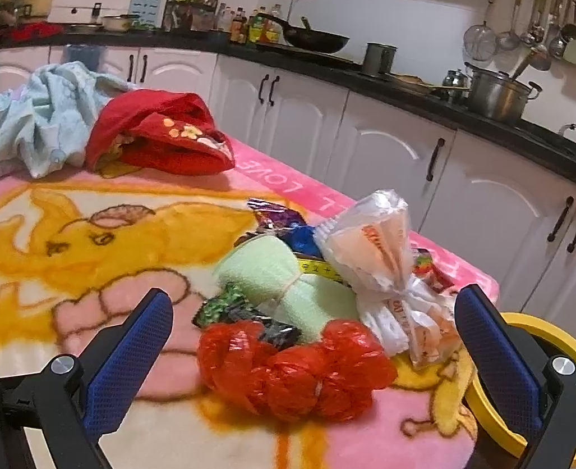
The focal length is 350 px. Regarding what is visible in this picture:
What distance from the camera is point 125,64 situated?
1247mm

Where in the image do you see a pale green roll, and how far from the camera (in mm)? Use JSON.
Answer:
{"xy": [271, 281], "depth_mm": 286}

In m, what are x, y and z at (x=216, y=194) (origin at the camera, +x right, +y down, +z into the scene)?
(-0.103, -0.057, 0.487)

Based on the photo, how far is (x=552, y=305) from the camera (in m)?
0.715

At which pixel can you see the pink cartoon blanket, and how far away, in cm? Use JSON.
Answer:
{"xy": [30, 281], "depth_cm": 25.2}

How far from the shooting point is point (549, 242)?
0.698 metres

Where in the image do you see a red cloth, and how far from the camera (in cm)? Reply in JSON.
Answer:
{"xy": [164, 135], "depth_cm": 44.2}

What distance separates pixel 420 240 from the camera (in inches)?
19.92

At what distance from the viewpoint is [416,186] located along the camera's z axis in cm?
95.6

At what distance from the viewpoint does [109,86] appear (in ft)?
1.642

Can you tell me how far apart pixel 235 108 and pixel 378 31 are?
31.76 inches

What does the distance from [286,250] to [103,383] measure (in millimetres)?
260

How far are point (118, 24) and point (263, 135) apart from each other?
103.6 centimetres

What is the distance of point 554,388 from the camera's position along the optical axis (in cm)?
5.7

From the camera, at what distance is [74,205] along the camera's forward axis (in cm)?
37.3

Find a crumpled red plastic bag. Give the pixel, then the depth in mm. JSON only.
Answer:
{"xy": [293, 376], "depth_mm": 197}

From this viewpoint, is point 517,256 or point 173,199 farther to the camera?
point 517,256

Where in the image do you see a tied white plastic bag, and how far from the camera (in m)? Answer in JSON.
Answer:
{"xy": [377, 258], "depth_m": 0.263}

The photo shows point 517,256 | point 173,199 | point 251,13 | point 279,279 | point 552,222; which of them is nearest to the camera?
point 279,279

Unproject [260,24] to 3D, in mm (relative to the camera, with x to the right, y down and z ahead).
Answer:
(-180, -1222, 1764)

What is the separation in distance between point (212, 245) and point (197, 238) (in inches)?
0.76

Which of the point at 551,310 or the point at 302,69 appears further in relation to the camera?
the point at 302,69
